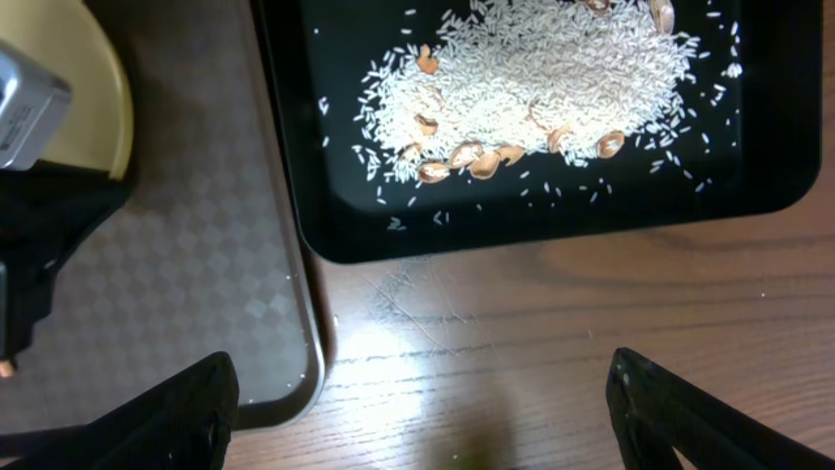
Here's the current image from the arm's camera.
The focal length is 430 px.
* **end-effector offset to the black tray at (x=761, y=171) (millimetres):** right 206; up 1; forward 171
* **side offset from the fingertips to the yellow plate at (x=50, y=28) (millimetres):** left 227
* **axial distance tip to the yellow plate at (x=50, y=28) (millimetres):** 216
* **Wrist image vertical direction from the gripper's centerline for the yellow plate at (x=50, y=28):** up
